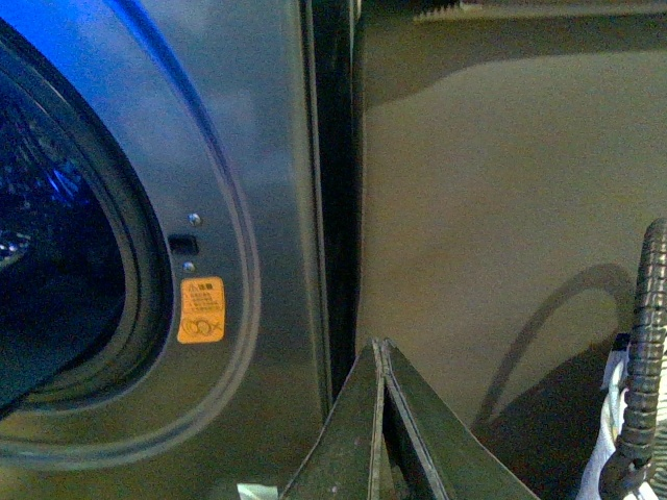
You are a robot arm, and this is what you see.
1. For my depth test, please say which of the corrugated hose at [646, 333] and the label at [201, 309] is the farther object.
the label
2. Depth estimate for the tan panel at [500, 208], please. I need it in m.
0.263 meters
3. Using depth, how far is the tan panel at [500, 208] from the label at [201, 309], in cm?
21.9 centimeters
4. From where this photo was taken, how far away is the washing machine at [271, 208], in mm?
252 millimeters
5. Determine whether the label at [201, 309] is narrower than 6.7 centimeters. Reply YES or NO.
YES
